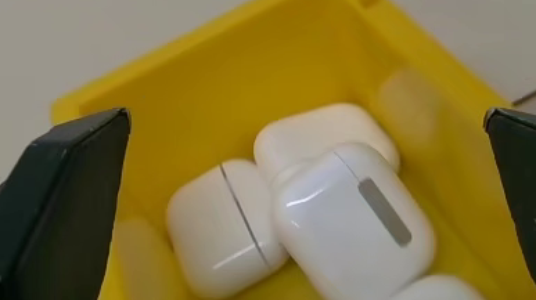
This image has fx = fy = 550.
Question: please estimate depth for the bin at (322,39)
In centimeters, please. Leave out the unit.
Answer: 20.5

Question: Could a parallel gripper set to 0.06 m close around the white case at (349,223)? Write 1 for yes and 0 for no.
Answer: 1

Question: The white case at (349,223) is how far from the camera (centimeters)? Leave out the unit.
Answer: 16.9

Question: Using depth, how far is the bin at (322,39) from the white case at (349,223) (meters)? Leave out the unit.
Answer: 0.071

